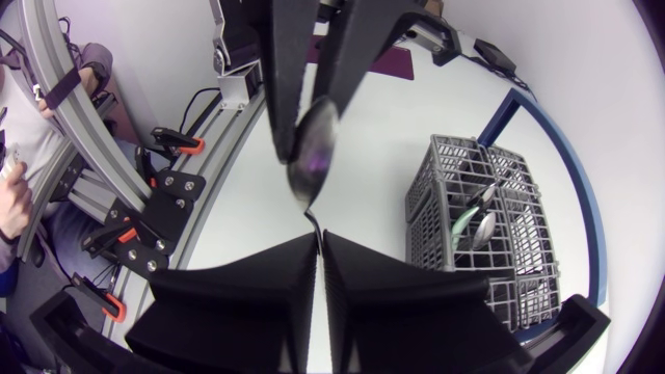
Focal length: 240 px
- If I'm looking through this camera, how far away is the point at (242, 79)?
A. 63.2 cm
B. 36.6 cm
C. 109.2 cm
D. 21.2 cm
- B
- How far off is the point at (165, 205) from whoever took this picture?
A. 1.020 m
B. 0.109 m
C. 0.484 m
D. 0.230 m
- D
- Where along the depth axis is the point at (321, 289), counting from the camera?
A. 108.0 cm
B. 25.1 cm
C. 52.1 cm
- B
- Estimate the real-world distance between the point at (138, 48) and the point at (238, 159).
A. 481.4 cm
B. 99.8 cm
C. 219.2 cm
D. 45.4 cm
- B
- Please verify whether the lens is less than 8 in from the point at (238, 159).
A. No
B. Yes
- A
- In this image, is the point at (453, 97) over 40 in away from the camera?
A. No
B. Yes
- A
